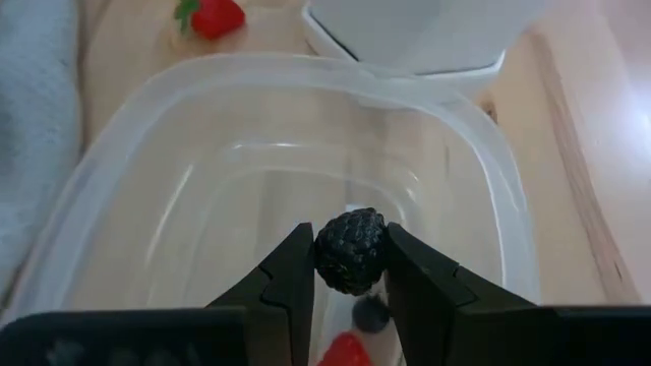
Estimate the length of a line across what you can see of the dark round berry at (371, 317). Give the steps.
Real size ≈ 1.6 cm
Edges: (371, 296), (371, 332)
Apparent size = 332 - 296 = 36 px
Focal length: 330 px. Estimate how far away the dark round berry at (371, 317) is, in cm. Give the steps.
Distance from the camera = focal length * real size / apparent size = 330 * 1.6 / 36 = 14.7 cm
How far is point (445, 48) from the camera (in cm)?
16.1
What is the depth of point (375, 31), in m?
0.16
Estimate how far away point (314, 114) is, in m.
0.19
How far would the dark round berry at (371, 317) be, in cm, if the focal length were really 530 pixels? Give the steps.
Distance from the camera = focal length * real size / apparent size = 530 * 1.6 / 36 = 23.6 cm
